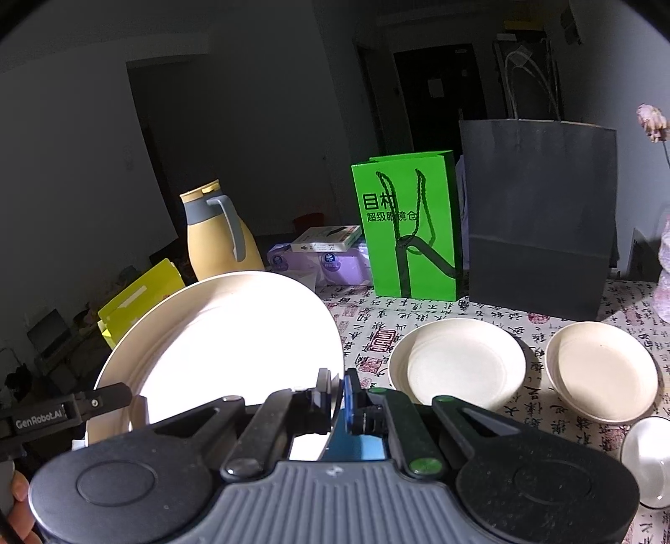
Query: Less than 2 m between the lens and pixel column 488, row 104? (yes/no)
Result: no
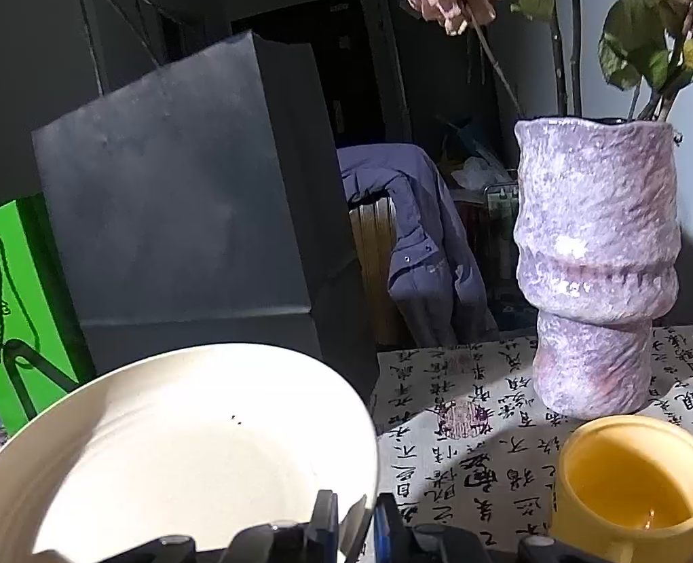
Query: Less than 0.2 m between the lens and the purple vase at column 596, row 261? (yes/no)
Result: no
